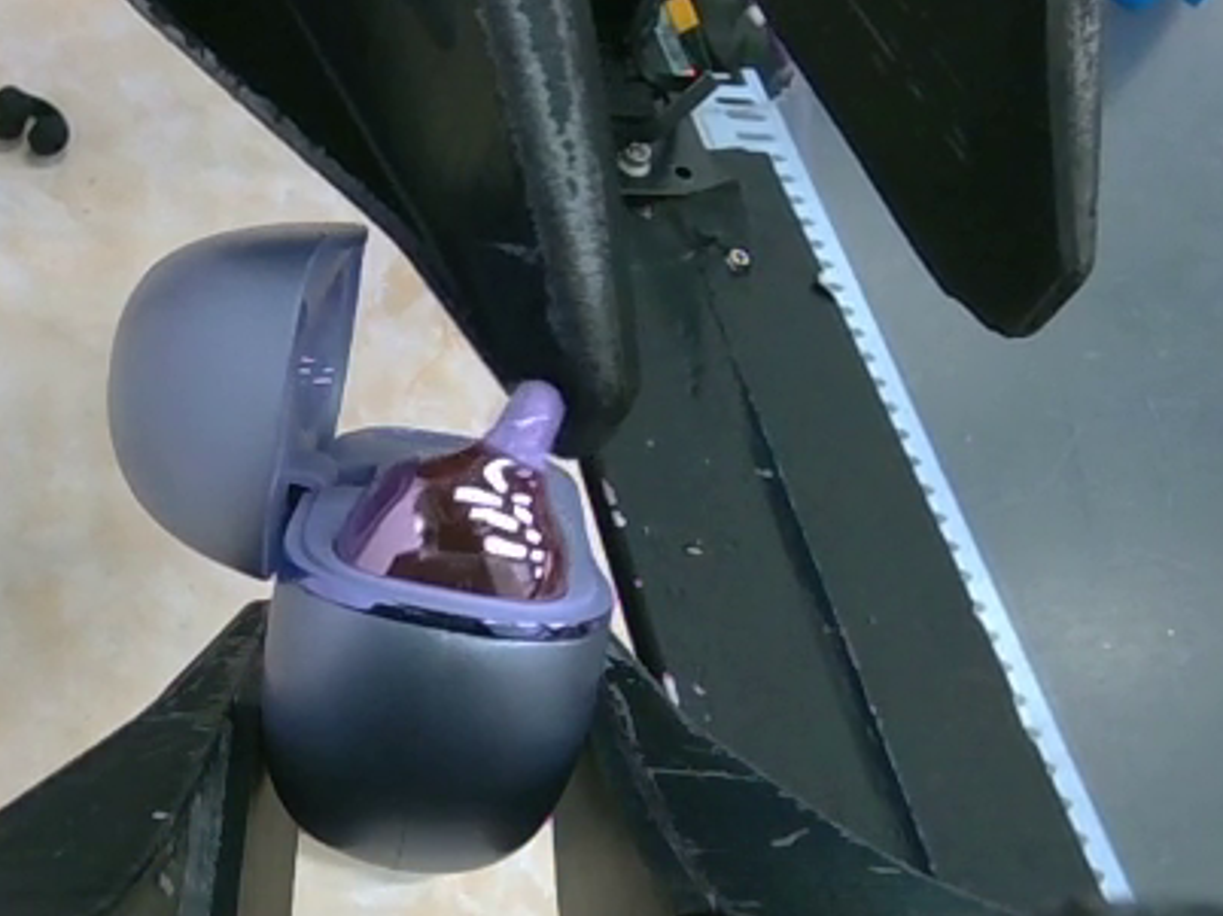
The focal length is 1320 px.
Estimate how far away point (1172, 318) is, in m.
0.530
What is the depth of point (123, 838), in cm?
8.2
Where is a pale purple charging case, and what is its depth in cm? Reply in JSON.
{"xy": [430, 683], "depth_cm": 9.5}
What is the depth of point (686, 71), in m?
0.527
